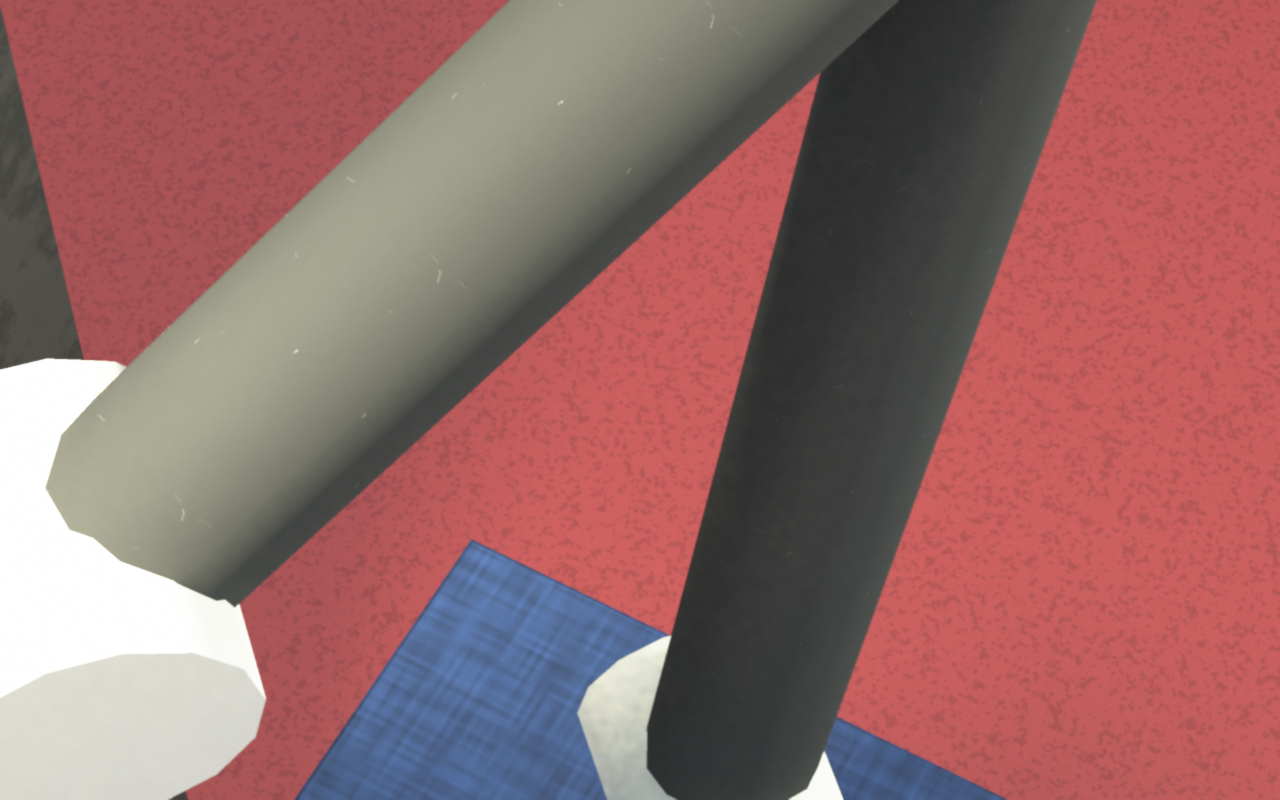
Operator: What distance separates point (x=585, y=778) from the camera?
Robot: 1196 millimeters.
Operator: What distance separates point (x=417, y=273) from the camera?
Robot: 661 millimeters.
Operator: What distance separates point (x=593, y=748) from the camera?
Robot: 1038 millimeters.
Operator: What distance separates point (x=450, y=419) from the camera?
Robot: 2381 millimeters.
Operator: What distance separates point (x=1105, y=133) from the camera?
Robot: 2549 millimeters.
